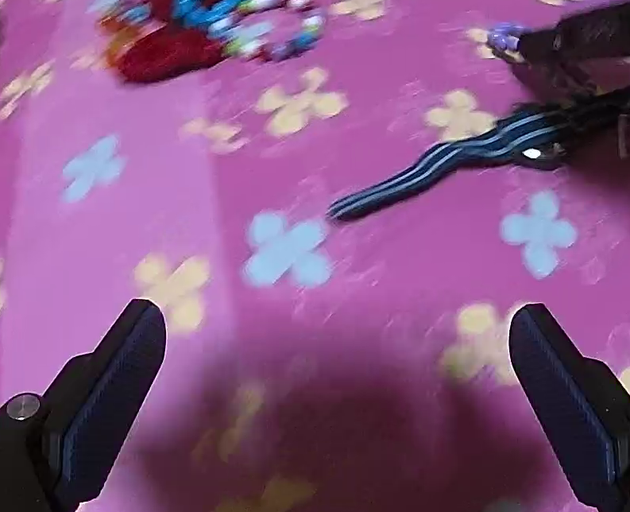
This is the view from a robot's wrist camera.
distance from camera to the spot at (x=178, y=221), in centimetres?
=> 22.3 centimetres.
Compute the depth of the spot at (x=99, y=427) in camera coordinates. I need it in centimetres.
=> 8.1 centimetres.
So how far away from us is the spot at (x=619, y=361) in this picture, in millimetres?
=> 178 millimetres.
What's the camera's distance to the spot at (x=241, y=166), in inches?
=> 9.3 inches.
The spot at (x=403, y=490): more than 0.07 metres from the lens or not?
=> Yep.
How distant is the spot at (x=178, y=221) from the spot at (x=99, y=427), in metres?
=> 0.152 metres.
